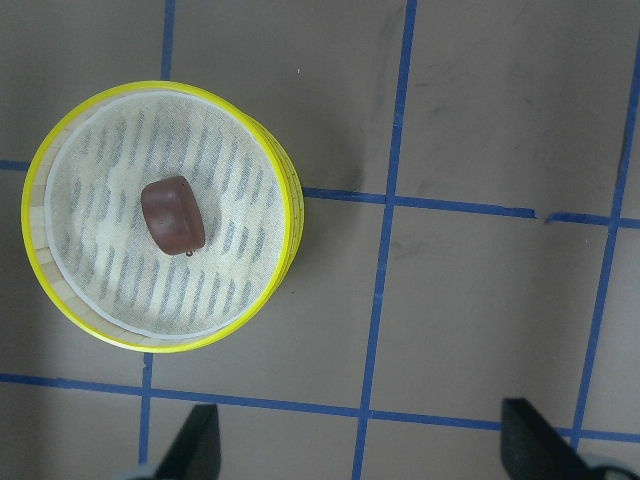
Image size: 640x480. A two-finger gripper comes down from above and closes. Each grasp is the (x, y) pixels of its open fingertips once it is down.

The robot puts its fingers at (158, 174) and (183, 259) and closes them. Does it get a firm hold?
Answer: Yes

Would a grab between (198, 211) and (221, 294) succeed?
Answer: No

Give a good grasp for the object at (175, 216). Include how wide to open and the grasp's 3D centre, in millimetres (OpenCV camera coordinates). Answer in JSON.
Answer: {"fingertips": [[161, 168], [195, 261]], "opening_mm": 83, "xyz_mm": [-125, -18, 392]}

